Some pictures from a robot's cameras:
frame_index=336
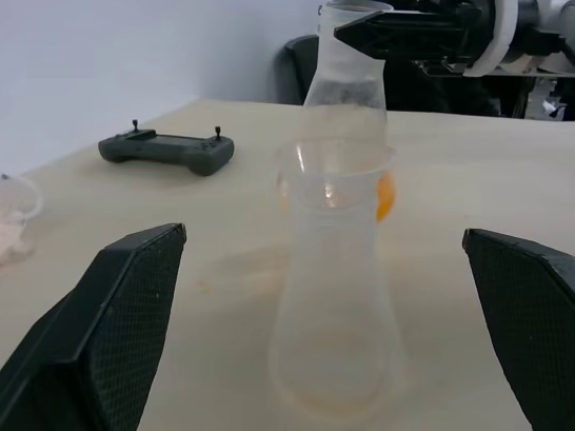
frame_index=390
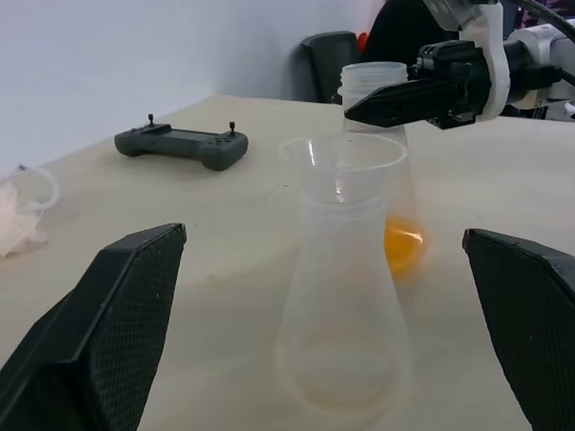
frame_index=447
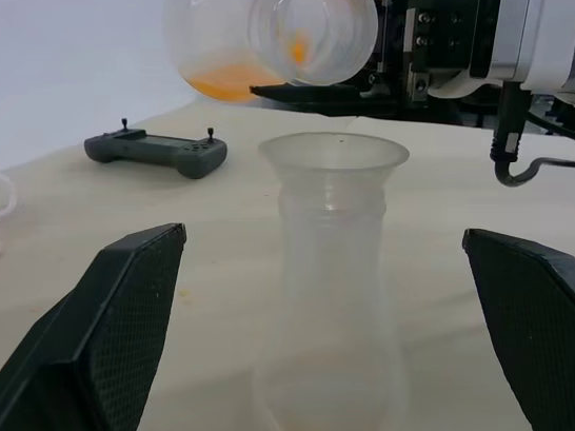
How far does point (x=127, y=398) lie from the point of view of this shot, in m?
0.068
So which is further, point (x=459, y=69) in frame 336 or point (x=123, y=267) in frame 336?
point (x=459, y=69) in frame 336
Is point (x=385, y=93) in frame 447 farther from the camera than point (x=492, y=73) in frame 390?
no
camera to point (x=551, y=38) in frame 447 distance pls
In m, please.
0.175
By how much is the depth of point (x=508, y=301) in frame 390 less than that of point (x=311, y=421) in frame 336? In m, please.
0.157
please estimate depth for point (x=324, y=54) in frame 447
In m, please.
0.190
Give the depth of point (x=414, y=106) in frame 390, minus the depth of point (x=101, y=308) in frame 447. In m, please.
0.224
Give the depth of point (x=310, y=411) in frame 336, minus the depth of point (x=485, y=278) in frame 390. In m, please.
0.151
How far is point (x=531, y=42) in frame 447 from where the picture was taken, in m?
0.177
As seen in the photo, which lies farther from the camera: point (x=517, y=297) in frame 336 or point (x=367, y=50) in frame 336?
point (x=367, y=50) in frame 336
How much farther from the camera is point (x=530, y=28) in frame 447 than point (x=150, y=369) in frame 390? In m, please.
0.098
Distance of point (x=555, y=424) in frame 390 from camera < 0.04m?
no
